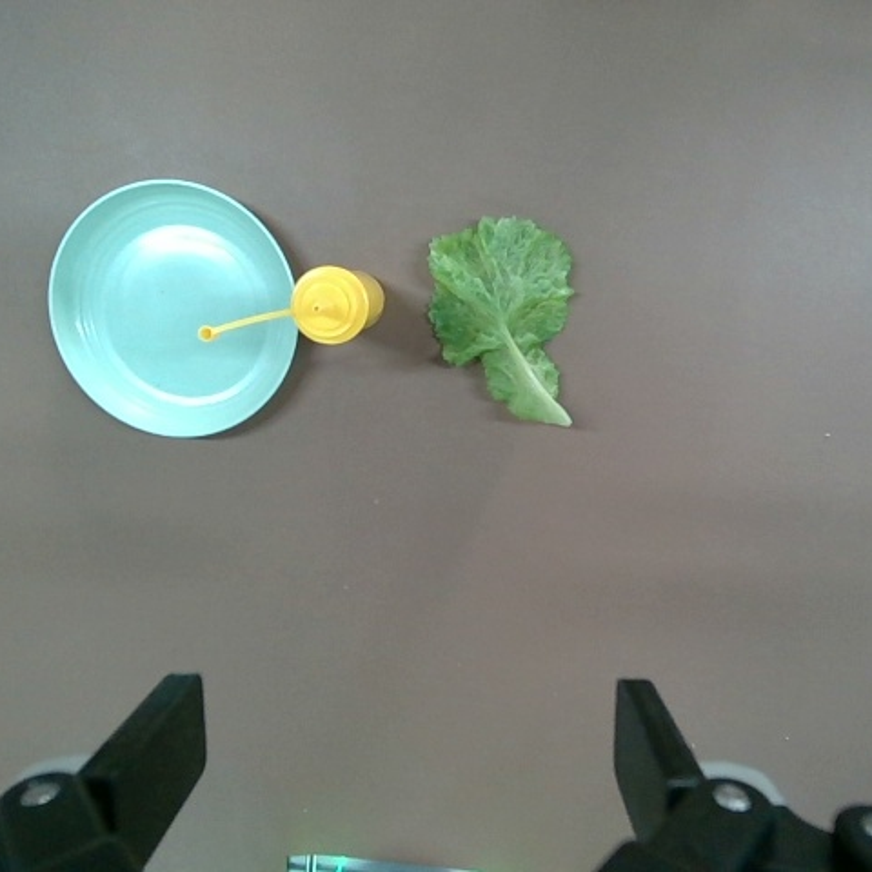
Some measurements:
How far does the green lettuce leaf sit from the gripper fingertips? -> The distance separating the green lettuce leaf from the fingertips is 428 mm.
